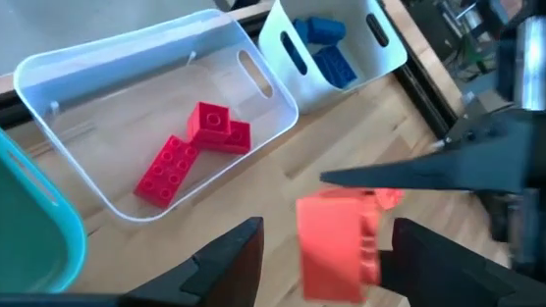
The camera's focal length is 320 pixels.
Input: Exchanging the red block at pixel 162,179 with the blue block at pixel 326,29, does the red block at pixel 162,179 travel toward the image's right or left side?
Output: right
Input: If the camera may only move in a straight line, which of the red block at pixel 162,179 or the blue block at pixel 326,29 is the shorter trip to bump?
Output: the red block
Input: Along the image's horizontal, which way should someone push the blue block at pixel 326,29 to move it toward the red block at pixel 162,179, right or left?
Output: left
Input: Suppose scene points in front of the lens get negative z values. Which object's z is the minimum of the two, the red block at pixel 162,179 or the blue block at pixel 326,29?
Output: the blue block
